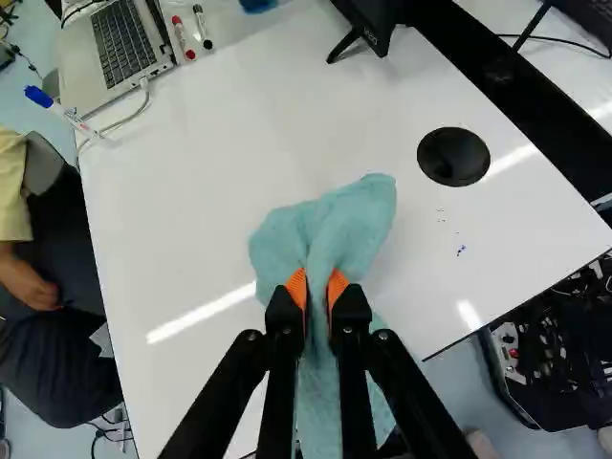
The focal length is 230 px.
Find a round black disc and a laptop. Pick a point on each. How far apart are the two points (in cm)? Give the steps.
Round black disc: pixel (455, 156), depth: about 29.2 cm
Laptop: pixel (119, 47), depth: about 41.9 cm
Offset across the image: about 61.0 cm
Depth offset = 41.9 - 29.2 = 12.7 cm
Total distance = sqrt(offset across the image^2 + depth offset^2) = sqrt(61.0^2 + 12.7^2) = 62.3 cm
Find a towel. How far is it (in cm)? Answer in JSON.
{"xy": [331, 234], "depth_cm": 17.8}
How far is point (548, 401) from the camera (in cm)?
69.1
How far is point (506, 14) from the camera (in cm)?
34.2
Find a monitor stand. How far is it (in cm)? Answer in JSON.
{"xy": [372, 24], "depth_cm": 28.3}
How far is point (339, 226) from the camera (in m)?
0.18
